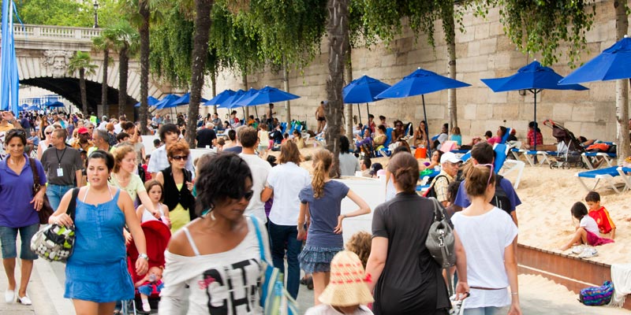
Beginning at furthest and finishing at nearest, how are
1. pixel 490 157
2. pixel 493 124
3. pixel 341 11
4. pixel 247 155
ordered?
pixel 493 124
pixel 341 11
pixel 247 155
pixel 490 157

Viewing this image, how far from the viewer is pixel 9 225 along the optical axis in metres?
7.23

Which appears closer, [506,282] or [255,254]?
[255,254]

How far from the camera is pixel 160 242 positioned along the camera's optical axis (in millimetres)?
6363

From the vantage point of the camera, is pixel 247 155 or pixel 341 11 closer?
pixel 247 155

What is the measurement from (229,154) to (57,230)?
2.11m

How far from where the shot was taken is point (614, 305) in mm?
8055

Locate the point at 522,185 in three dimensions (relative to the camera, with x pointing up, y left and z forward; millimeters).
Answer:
(-505, -3733, 13484)

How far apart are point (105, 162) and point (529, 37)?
1068 centimetres

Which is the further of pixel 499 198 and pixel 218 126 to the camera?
pixel 218 126

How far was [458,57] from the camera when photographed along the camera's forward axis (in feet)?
66.1

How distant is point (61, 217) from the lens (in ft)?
16.3

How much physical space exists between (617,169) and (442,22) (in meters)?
8.84

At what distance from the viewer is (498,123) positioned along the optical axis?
18.8 metres

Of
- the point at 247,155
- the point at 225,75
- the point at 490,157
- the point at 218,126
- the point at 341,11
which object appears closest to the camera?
the point at 490,157

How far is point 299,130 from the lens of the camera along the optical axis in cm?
2920

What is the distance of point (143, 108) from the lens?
96.1 feet

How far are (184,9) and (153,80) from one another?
24016mm

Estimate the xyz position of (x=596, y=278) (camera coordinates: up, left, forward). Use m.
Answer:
(-1.41, -3.27, 8.69)

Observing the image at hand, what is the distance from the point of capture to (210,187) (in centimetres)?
325

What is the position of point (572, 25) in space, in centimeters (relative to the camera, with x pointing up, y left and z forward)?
(294, -571, 1662)

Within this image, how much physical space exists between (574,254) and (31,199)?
6.25 metres

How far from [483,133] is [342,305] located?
16.5m
